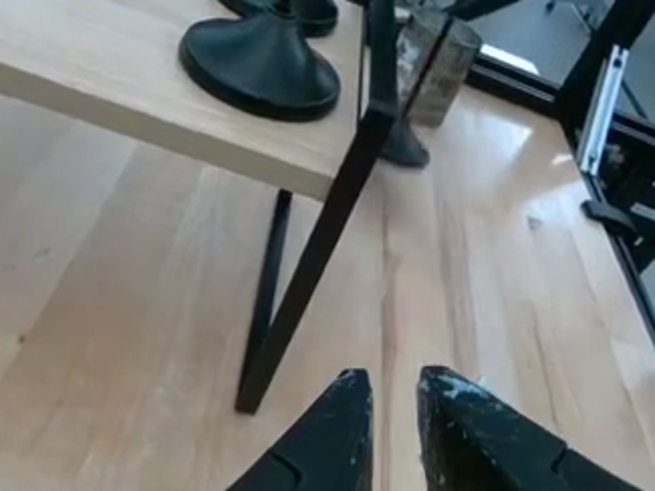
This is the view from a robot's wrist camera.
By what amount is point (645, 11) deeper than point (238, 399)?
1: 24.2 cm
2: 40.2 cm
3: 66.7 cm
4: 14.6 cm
2: 40.2 cm

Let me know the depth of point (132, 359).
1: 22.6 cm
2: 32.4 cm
2: 32.4 cm

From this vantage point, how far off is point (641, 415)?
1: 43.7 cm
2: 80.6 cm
1: 43.7 cm

